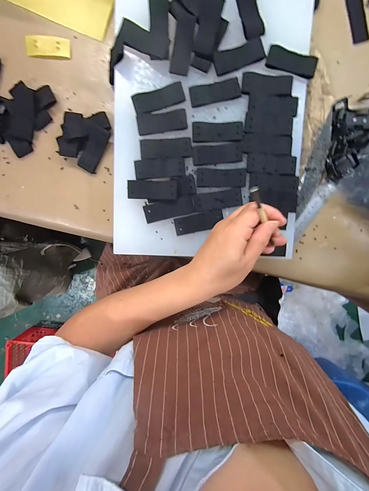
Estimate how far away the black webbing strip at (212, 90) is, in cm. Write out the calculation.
Endpoints: (190, 98), (240, 87)
Physical size ≈ 6.8 cm
Apparent size = √((240 − 190)² + (98 − 87)²) = 51 px
Focal length ≈ 200 px
Depth = focal length × physical size / apparent size = 200 × 6.8 / 51 = 26.7 cm
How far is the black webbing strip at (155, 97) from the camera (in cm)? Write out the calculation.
Endpoints: (133, 106), (183, 91)
Physical size ≈ 6.9 cm
Apparent size = √((183 − 133)² + (106 − 91)²) = 52 px
Depth = focal length × physical size / apparent size = 200 × 6.9 / 52 = 26.5 cm
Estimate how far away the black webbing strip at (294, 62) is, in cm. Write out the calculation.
Endpoints: (267, 54), (315, 69)
Physical size ≈ 6.6 cm
Apparent size = √((315 − 267)² + (69 − 54)²) = 50 px
Depth = focal length × physical size / apparent size = 200 × 6.6 / 50 = 26.4 cm
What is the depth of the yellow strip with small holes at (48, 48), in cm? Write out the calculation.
Endpoints: (25, 45), (71, 48)
Physical size ≈ 6.5 cm
Apparent size = √((71 − 25)² + (48 − 45)²) = 46 px
Depth = focal length × physical size / apparent size = 200 × 6.5 / 46 = 28.3 cm
